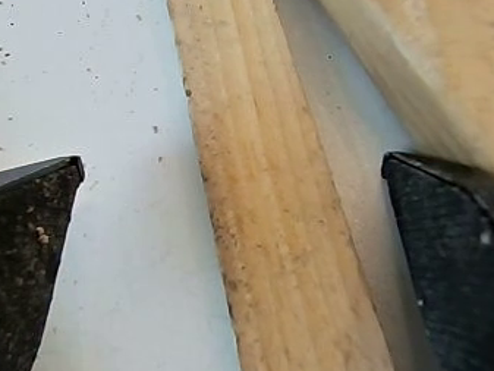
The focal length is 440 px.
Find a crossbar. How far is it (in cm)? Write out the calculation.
Pixel: (258, 198)
Opposite edges: (206, 192), (327, 164)
Apparent size = sqrt((327 - 206)^2 + (192 - 164)^2) = 124 px
Real size: about 2.5 cm
Depth = focal length * real size / apparent size = 440 * 2.5 / 124 = 8.9 cm
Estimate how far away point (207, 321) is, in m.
0.09
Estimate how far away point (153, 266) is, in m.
0.09
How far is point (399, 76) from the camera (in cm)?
8.7
